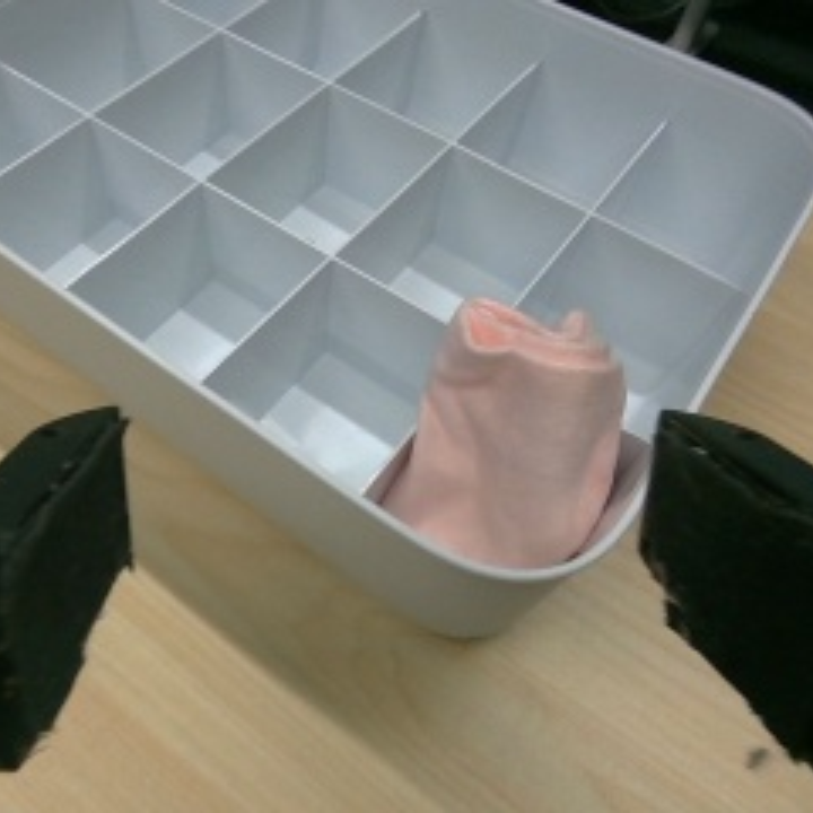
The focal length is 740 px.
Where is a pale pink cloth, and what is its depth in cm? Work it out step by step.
Location: (499, 489)
Opposite edges: (424, 397), (611, 467)
Size in pixels = sqrt((611 - 424)^2 + (467 - 397)^2) = 200 px
Real size: about 5.5 cm
Depth = focal length * real size / size in pixels = 740 * 5.5 / 200 = 20.4 cm
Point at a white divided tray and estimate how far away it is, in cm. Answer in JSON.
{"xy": [225, 181], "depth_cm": 28.7}
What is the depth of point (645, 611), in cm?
25.1
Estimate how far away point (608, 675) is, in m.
0.240
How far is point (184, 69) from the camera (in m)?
0.327
